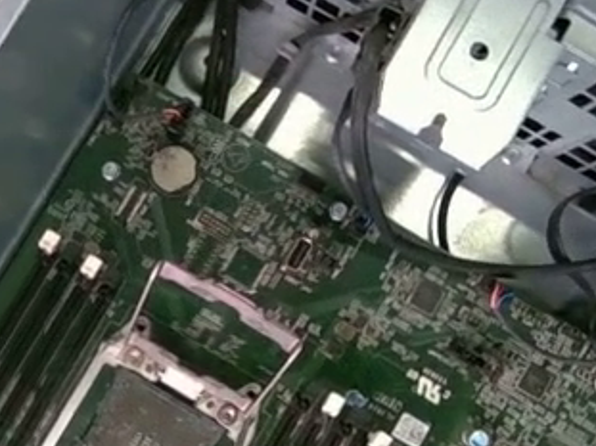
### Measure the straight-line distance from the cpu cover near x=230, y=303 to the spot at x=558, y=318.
Looks like 14.3 cm.

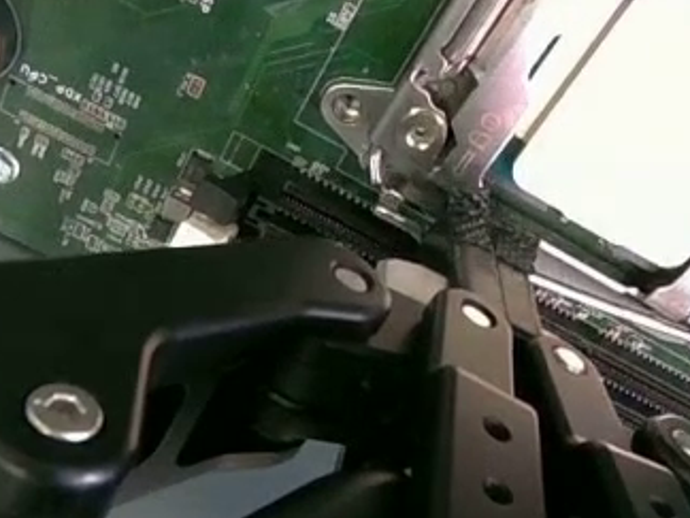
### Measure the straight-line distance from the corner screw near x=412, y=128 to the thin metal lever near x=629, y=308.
Looks like 5.8 cm.

